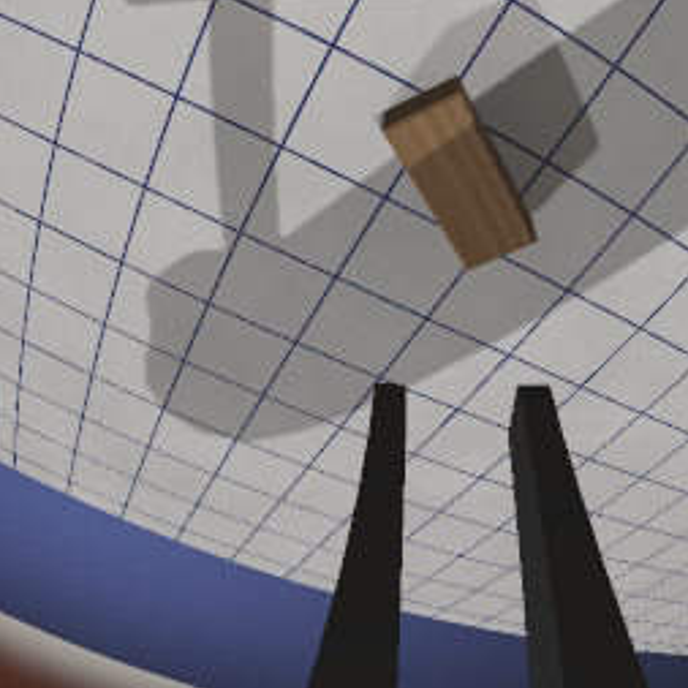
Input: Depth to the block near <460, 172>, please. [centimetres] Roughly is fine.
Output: 16
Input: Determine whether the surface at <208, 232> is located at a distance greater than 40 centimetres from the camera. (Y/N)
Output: N
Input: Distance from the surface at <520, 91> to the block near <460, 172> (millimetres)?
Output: 29
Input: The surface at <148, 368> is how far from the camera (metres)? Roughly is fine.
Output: 0.25
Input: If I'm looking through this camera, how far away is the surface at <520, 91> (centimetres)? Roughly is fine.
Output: 15
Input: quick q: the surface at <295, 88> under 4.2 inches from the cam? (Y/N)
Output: N
